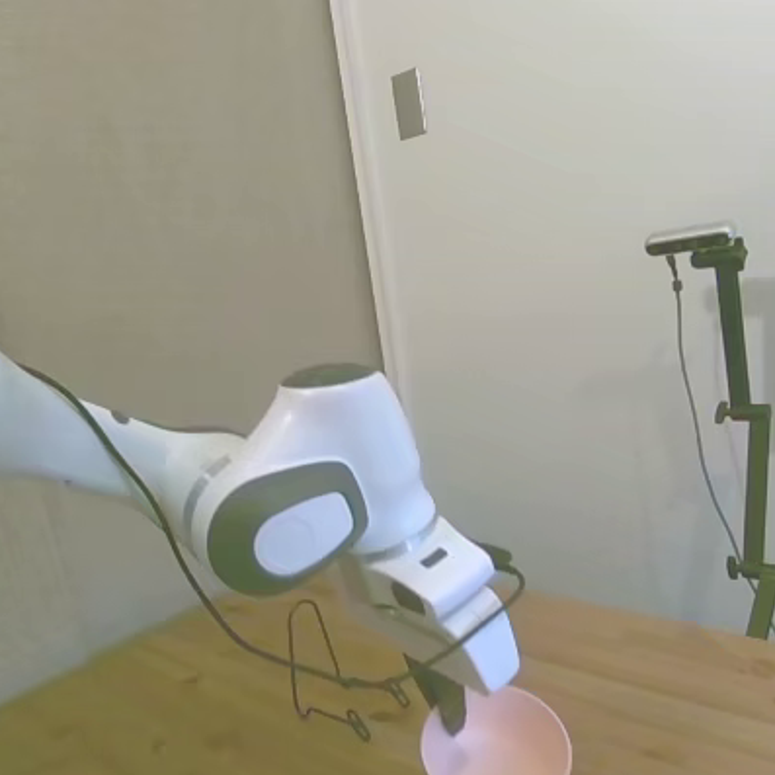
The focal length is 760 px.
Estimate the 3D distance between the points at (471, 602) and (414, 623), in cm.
7.0
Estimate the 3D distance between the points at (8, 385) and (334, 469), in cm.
19.6
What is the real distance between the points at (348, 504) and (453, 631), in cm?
12.0
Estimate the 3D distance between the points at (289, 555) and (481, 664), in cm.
16.3
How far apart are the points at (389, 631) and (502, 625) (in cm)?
12.5
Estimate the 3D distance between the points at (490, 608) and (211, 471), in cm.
22.0
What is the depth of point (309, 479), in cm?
50.0
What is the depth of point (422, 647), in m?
0.614
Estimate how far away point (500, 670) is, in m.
0.567
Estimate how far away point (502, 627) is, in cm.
56.5
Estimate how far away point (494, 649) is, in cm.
56.1
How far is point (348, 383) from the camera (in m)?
0.521
